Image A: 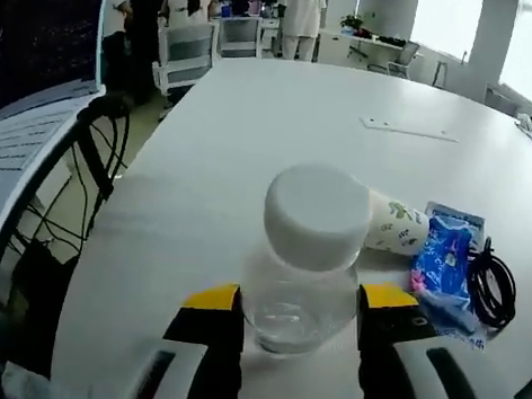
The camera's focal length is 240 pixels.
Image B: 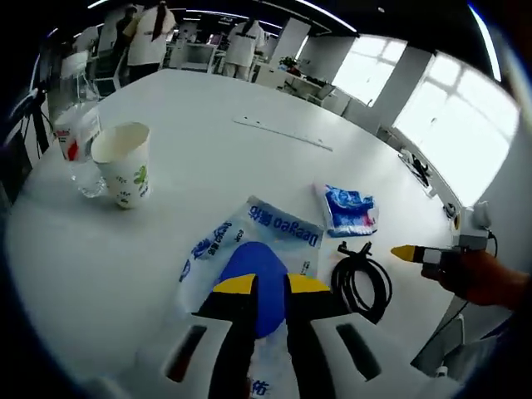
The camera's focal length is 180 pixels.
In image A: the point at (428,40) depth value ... 263 cm
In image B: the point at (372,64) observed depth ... 240 cm
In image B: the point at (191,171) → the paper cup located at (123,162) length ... 12 cm
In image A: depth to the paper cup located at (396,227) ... 21 cm
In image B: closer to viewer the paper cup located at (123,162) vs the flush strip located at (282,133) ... The paper cup
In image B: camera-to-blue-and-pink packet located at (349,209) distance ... 28 cm
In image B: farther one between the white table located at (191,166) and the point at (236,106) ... The point at (236,106)
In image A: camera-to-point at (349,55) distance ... 267 cm
